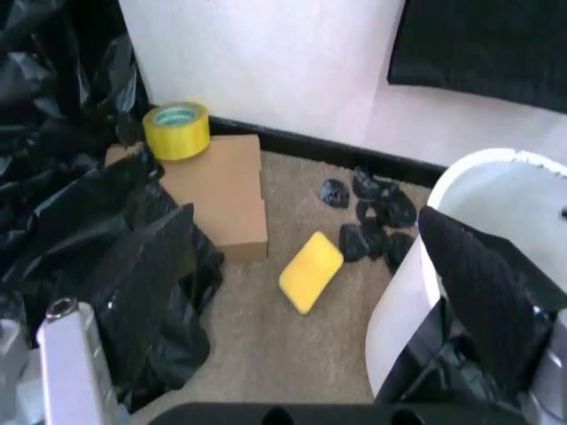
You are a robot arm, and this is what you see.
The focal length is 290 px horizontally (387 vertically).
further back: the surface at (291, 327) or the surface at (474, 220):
The surface at (291, 327)
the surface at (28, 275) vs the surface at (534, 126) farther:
The surface at (534, 126)
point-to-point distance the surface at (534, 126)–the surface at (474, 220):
25.4 centimetres
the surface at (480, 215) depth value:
37.8 centimetres
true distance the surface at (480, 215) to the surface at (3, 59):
62.9 centimetres
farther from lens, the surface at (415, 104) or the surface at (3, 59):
The surface at (415, 104)
